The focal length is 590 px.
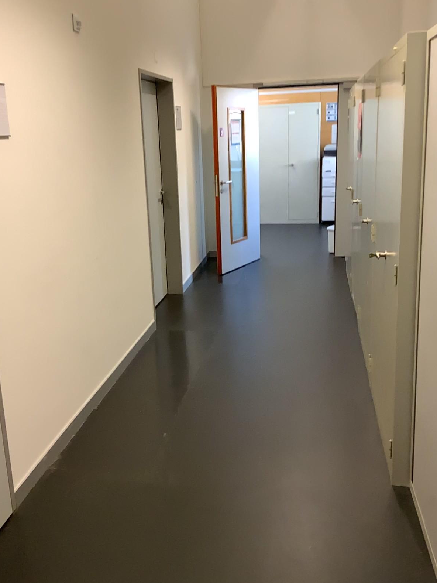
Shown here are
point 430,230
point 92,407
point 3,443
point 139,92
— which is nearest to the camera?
point 430,230

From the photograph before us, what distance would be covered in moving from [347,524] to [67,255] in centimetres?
187

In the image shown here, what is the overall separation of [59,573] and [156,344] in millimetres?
2359

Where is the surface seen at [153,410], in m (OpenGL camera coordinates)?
(-0.38, -0.69, -3.45)

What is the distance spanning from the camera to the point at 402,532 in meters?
2.38

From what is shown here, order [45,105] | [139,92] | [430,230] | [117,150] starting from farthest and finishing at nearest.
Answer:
[139,92]
[117,150]
[45,105]
[430,230]

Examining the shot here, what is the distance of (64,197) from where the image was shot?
3.06 meters

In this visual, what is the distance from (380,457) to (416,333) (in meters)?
0.89

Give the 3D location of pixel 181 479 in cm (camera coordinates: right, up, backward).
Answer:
(-17, -87, -275)

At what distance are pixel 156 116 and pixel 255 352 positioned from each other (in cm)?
213

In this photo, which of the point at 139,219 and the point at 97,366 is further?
the point at 139,219

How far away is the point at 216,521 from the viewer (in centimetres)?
246

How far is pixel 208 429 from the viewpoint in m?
3.21

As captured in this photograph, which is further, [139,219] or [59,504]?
[139,219]

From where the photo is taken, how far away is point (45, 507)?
259cm

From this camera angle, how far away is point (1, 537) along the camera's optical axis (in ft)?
7.93

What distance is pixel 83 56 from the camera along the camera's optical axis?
10.8ft

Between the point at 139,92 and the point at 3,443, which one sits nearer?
the point at 3,443

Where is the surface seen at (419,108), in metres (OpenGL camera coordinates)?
(0.73, 0.66, -2.12)

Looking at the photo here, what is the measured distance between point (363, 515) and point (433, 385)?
2.28 feet

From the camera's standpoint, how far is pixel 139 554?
2.28 metres

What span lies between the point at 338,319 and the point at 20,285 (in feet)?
9.87

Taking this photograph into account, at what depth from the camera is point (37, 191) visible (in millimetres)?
2724
